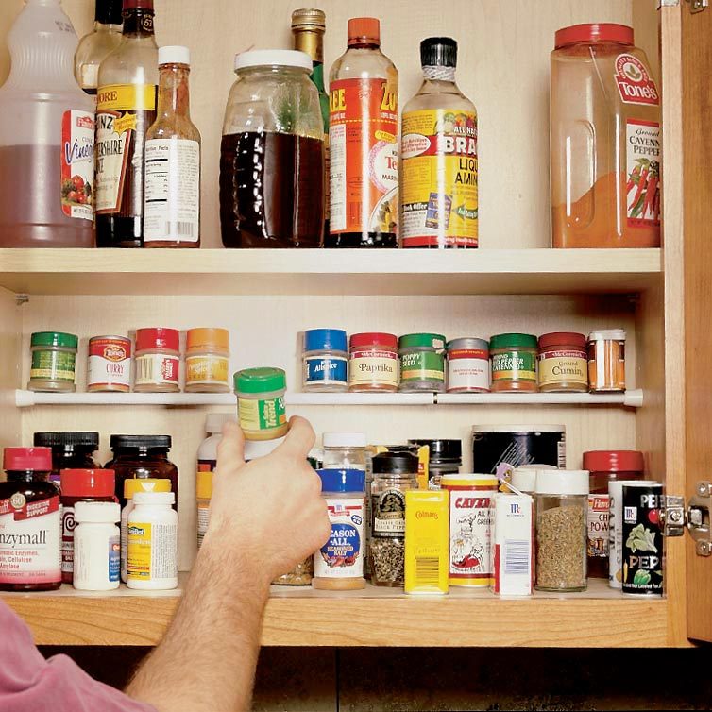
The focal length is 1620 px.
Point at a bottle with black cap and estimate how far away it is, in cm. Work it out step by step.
Pixel: (438, 156)
Endpoints: (436, 248), (438, 37)
Apparent size = √((438 - 436)² + (248 - 37)²) = 211 px
Physical size ≈ 19.6 cm
Depth = focal length · physical size / apparent size = 1620 · 19.6 / 211 = 150.5 cm
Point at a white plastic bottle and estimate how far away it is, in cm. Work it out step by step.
Pixel: (152, 542)
Endpoints: (151, 588), (154, 492)
Apparent size = √((154 - 151)² + (588 - 492)²) = 96 px
Physical size ≈ 8.7 cm
Depth = focal length · physical size / apparent size = 1620 · 8.7 / 96 = 146.8 cm
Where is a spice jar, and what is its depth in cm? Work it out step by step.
Pixel: (390, 516)
Endpoints: (384, 584), (395, 452)
Apparent size = √((395 - 384)² + (584 - 452)²) = 132 px
Physical size ≈ 12.1 cm
Depth = focal length · physical size / apparent size = 1620 · 12.1 / 132 = 148.5 cm
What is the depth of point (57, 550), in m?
1.454
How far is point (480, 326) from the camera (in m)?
1.630
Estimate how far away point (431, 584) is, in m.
1.439
